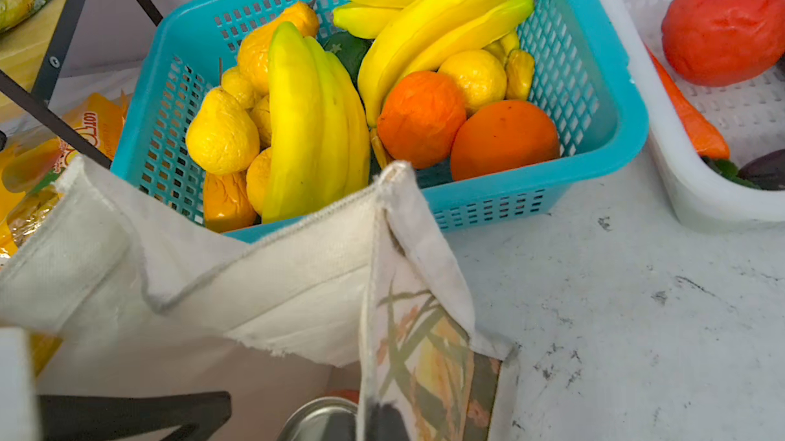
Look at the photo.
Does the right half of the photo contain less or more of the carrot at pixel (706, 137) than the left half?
more
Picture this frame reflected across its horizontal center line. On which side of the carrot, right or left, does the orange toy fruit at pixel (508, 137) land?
left
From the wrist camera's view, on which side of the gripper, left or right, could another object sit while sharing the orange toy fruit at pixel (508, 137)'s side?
right
